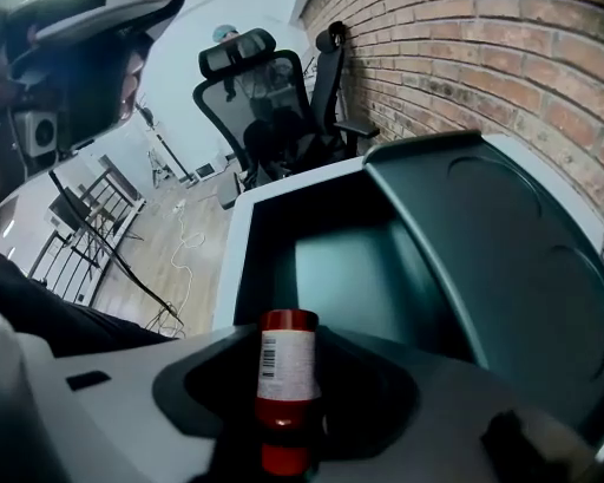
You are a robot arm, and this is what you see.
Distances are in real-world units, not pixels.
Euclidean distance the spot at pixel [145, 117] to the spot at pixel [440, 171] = 12 feet.
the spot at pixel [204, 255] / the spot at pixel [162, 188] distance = 10 feet.
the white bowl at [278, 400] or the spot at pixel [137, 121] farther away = White bowl not visible.
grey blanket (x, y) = Not in view.
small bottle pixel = [286, 365]
